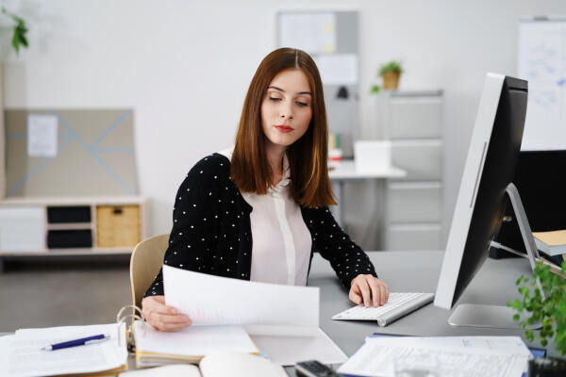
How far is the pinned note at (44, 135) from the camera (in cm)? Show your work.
Edges: (43, 114), (43, 157)
Physical span across the line of sight: about 38.4 cm
Span in pixels = 157 - 114 = 43 px
Focal length: about 550 px
Depth = focal length * physical span / span in pixels = 550 * 38.4 / 43 = 491.2 cm
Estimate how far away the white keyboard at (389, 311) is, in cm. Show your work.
Edges: (332, 319), (434, 295)
Physical span across the line of sight: about 23.9 cm
Span in pixels = sqrt((434 - 332)^2 + (319 - 295)^2) = 105 px
Depth = focal length * physical span / span in pixels = 550 * 23.9 / 105 = 125.2 cm
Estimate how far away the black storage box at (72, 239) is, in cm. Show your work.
Edges: (46, 239), (92, 238)
Physical span across the line of sight: about 37.5 cm
Span in pixels = sqrt((92 - 46)^2 + (239 - 238)^2) = 46 px
Depth = focal length * physical span / span in pixels = 550 * 37.5 / 46 = 448.4 cm
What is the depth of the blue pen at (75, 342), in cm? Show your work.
Edges: (42, 349), (108, 336)
Physical span across the line of sight: about 12.2 cm
Span in pixels = sqrt((108 - 42)^2 + (349 - 336)^2) = 67 px
Depth = focal length * physical span / span in pixels = 550 * 12.2 / 67 = 100.1 cm
